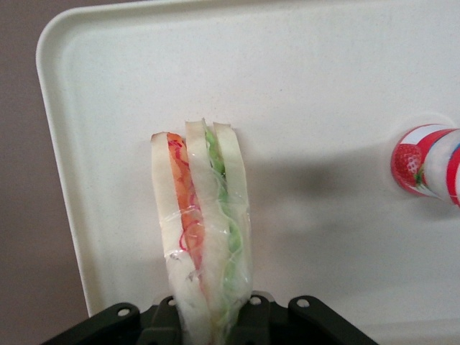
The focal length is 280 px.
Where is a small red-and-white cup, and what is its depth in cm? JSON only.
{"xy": [425, 160], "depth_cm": 16.1}
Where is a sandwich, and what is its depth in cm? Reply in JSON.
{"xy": [205, 215], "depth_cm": 13.9}
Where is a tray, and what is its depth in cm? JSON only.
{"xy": [309, 93], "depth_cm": 18.9}
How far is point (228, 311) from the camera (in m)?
0.106
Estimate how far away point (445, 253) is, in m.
0.210
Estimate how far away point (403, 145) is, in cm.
18.5
